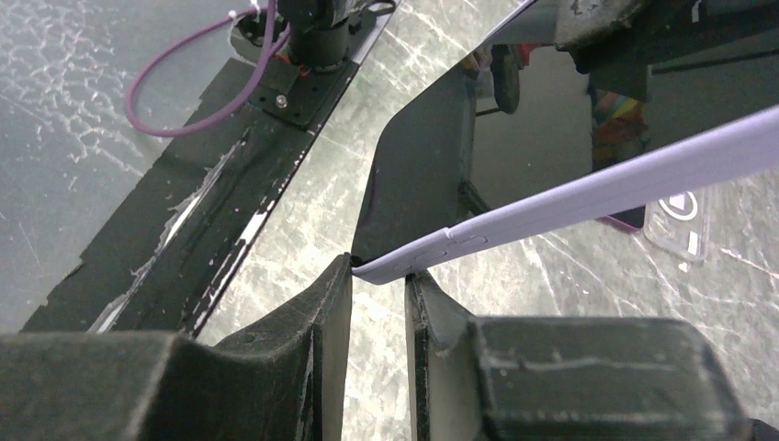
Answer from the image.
Could you work out how far sideways the hand needs to shift to line up with the phone @ column 620, row 135, in millimeters? Count right as positive.

+46

From fingertips to the lilac case @ column 731, row 152, what's the distance, in millimeters?

110

